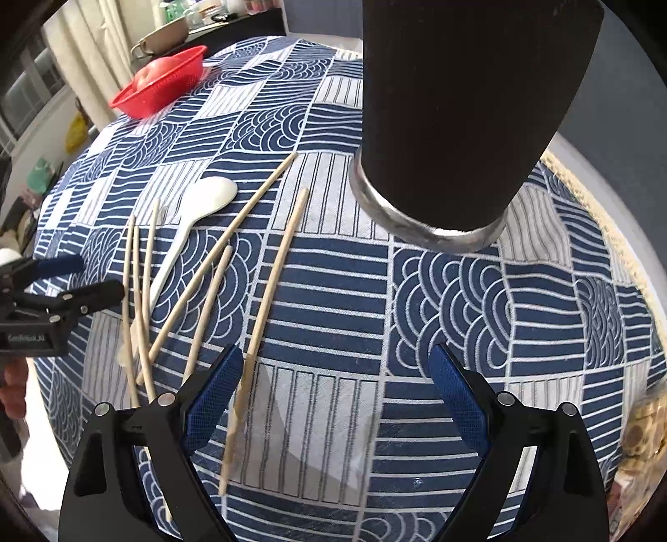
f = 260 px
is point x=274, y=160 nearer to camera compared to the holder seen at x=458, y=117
no

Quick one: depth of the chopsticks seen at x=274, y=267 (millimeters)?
140 mm

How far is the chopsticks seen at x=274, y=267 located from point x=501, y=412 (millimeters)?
127 mm

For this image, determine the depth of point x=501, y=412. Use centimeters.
6.1 cm

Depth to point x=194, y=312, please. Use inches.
5.4 in

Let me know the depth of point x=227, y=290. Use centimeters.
14.1 cm

